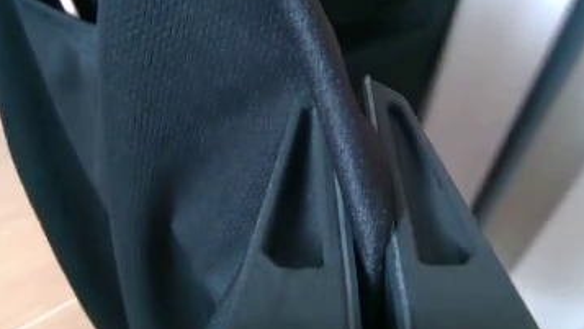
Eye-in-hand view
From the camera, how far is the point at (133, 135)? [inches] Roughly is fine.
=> approx. 6 in
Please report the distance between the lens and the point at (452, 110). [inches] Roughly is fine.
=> approx. 27 in
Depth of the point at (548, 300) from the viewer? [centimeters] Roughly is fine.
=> approx. 73 cm
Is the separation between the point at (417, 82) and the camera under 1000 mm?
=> yes
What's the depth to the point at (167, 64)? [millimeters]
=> approx. 133 mm
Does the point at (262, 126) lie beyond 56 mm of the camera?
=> yes
